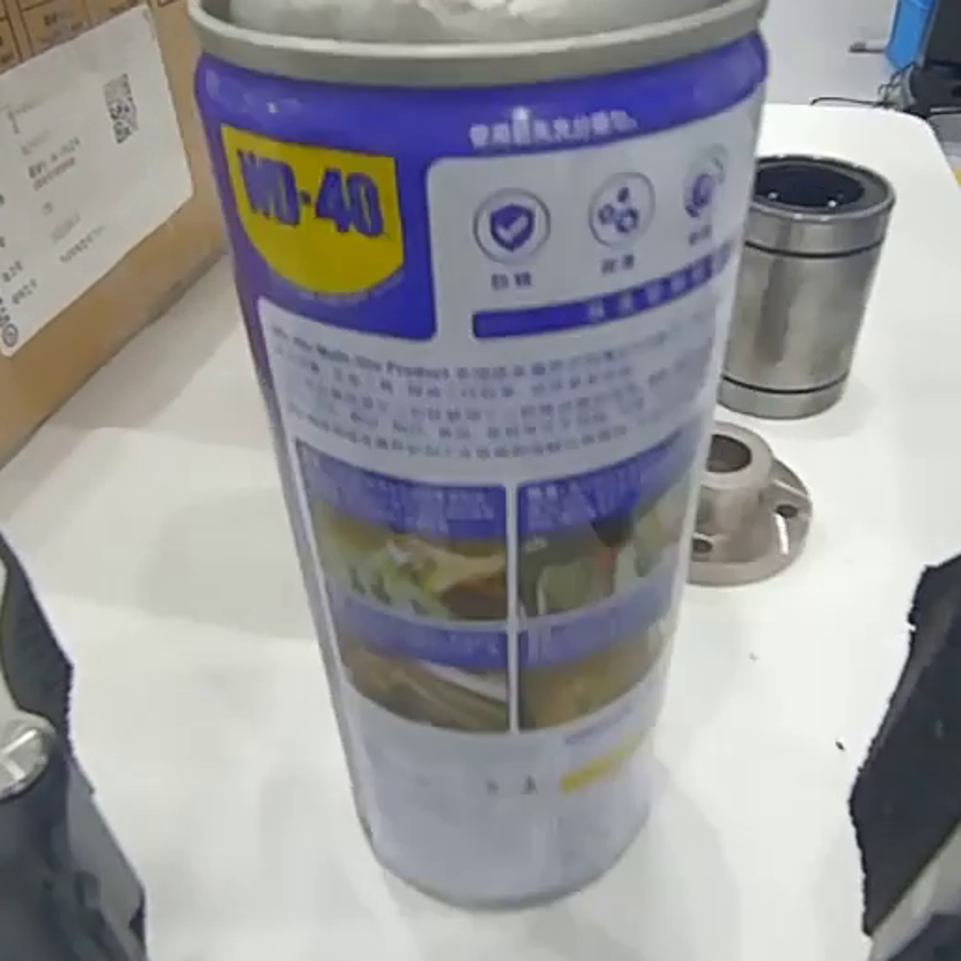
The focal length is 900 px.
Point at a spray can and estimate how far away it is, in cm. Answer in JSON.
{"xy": [484, 73], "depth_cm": 7.4}
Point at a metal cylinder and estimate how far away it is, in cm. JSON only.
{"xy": [815, 225], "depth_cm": 25.2}
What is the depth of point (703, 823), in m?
0.187
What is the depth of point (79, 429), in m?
0.302
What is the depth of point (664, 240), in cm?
9.0
